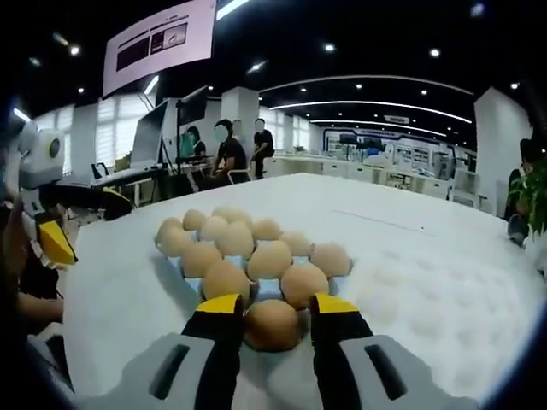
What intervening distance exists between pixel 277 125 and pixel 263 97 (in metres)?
1.052

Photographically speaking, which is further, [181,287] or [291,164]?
[291,164]

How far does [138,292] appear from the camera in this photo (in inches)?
5.96

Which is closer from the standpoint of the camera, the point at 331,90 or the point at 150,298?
the point at 150,298

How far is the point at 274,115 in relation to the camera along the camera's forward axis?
543.5 centimetres

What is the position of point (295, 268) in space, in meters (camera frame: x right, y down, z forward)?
(0.016, 0.048, 0.146)

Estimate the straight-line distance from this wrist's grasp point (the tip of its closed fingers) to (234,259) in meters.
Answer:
0.069

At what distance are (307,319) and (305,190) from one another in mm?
578

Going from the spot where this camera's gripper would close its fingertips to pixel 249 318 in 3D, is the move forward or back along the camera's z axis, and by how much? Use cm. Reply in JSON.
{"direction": "back", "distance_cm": 2.5}

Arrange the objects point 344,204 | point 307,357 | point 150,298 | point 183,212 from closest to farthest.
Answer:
1. point 307,357
2. point 150,298
3. point 183,212
4. point 344,204

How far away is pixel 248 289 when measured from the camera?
13.1cm

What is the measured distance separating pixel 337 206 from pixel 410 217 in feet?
0.722

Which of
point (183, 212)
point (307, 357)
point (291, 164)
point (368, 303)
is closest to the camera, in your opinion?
point (307, 357)

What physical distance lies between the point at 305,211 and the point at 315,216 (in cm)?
4.0

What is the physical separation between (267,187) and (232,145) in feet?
5.326

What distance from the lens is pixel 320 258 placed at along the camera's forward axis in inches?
6.42

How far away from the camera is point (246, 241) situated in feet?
0.627

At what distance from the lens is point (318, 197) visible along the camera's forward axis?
0.561 meters

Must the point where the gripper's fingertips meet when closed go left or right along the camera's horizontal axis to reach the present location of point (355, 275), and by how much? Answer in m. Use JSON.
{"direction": "right", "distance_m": 0.065}

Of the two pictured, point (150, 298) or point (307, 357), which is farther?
point (150, 298)

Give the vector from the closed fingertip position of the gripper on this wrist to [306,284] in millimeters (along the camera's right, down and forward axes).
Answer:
(12, 2, 4)

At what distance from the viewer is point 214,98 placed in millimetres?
4335

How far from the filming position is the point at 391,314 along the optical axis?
0.105 m

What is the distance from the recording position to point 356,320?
73 millimetres

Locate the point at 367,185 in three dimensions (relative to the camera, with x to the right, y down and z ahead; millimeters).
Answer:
(447, -127, 797)

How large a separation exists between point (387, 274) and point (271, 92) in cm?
561.7

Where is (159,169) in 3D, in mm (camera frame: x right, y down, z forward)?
(-392, -142, 502)
